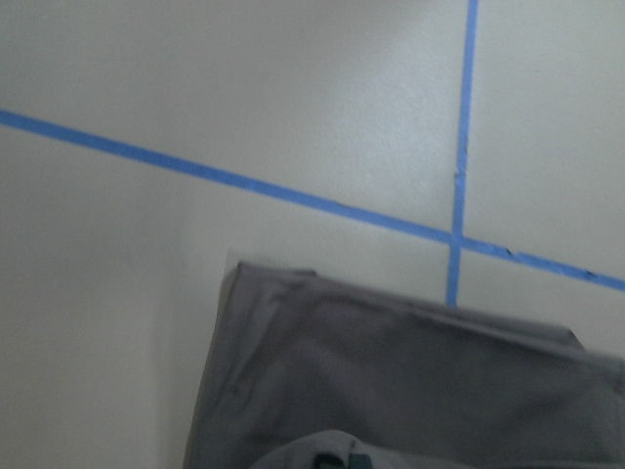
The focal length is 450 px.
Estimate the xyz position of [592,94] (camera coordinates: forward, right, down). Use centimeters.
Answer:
(43.5, 26.8, -13.7)

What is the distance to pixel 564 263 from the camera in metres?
0.378

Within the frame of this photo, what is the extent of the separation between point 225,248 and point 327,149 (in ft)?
0.359

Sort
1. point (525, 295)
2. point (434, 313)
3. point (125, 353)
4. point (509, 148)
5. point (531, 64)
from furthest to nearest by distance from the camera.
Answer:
point (531, 64) → point (509, 148) → point (525, 295) → point (434, 313) → point (125, 353)

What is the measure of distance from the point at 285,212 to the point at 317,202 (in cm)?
2.5

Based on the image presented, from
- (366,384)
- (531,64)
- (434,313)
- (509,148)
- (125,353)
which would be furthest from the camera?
(531,64)

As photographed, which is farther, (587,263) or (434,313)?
(587,263)

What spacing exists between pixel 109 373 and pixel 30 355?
4.6 centimetres

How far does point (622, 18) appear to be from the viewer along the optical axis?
18.63 inches

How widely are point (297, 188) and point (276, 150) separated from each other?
0.032m

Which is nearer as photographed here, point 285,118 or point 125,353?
point 125,353

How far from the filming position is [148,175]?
30.8cm

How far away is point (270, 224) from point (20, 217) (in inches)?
6.20

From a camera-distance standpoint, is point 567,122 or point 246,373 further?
point 567,122

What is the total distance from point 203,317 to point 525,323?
24.5 centimetres

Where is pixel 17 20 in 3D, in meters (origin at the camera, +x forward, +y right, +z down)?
(0.312, -0.205, -0.150)

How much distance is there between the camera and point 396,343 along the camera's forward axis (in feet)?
1.050

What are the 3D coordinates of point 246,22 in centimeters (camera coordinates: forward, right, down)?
(35.5, -5.2, -16.8)

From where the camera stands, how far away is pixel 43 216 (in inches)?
11.31

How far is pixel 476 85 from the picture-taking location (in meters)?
0.400

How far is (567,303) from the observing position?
1.208 ft

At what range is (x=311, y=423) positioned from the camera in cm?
29.3

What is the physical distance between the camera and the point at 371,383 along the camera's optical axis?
12.17 inches
